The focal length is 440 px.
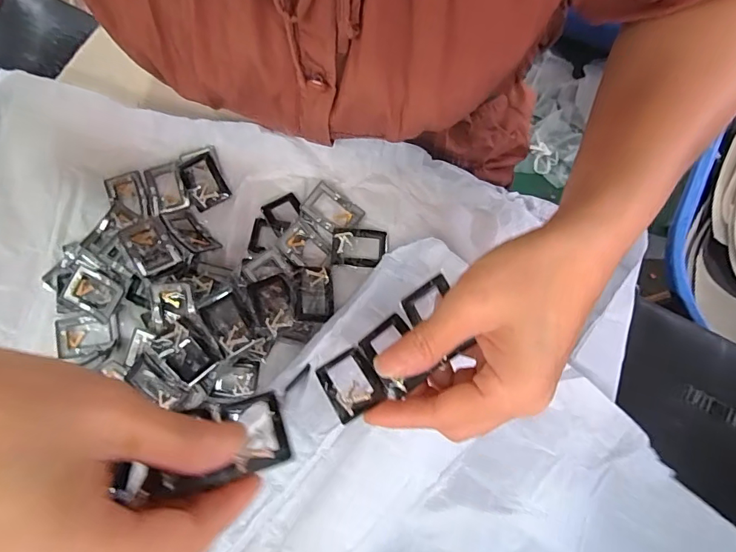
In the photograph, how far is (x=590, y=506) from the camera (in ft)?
0.960

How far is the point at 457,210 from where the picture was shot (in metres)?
0.334

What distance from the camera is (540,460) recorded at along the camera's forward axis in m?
0.295

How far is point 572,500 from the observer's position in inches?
11.41

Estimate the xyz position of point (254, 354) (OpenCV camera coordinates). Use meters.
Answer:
(-0.078, 0.054, 0.304)

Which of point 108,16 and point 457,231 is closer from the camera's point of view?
point 108,16

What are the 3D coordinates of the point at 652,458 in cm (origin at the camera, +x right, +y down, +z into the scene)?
(19.3, 12.3, 30.2)

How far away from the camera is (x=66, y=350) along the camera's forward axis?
1.024ft

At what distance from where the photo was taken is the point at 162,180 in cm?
34.3

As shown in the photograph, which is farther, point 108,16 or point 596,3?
point 596,3

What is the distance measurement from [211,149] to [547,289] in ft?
0.894

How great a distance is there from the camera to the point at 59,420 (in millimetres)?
131

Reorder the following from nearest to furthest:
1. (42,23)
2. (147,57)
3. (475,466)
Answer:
(147,57), (475,466), (42,23)

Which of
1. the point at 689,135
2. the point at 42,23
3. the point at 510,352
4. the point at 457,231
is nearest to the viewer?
the point at 510,352

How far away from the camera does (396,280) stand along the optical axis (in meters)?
0.306

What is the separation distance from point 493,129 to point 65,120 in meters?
0.353

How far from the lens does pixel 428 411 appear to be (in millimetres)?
205

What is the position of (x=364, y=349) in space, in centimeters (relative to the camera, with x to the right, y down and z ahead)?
(-0.2, 4.1, 24.5)

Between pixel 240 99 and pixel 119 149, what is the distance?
13.7cm

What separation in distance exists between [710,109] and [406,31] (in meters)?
0.162

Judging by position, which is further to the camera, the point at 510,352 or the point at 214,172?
the point at 214,172

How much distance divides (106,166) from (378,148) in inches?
8.38

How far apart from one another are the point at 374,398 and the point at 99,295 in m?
0.218
